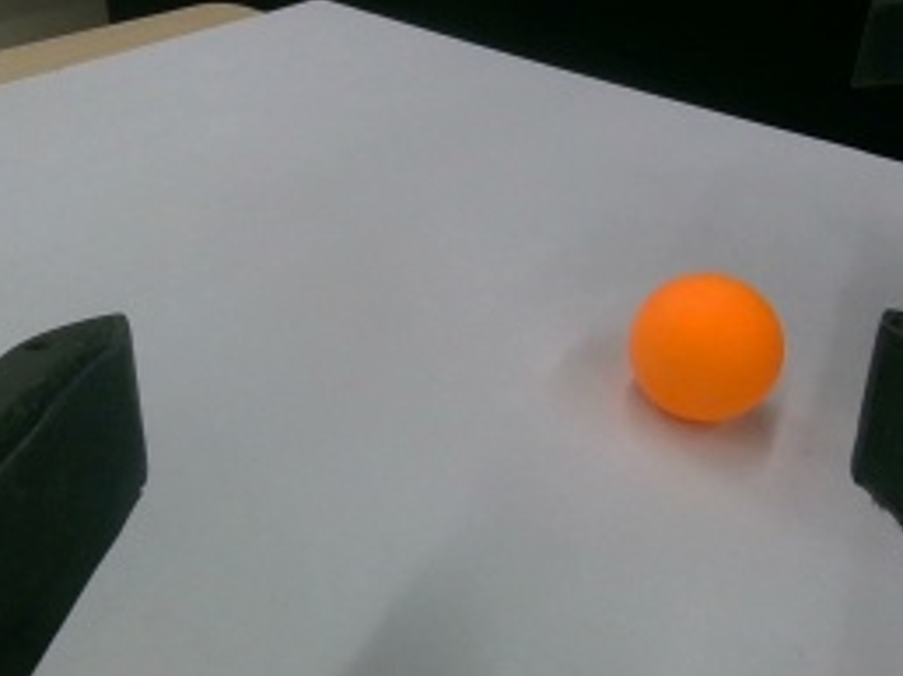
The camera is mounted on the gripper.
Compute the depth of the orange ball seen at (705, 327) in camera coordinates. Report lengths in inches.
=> About 7.6 inches
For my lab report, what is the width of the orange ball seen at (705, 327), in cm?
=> About 3.7 centimetres
